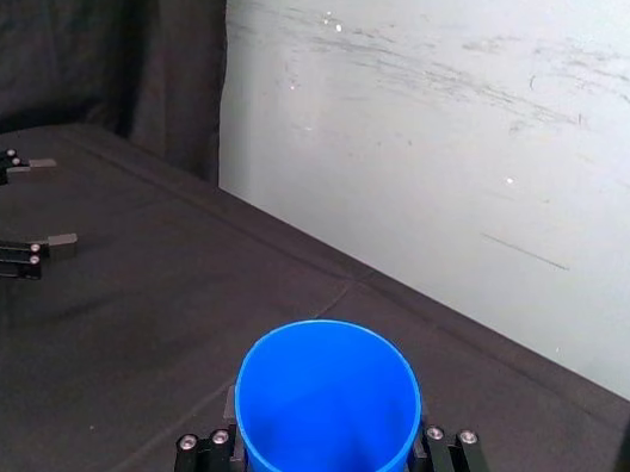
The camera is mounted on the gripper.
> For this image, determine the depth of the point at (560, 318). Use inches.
25.9 in
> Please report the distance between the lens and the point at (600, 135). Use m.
0.559 m
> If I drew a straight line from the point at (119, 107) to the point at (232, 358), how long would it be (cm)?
59.2 cm
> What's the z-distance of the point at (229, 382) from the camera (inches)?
13.9 in
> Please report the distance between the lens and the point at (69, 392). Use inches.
12.8 in
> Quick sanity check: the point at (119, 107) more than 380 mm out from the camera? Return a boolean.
true
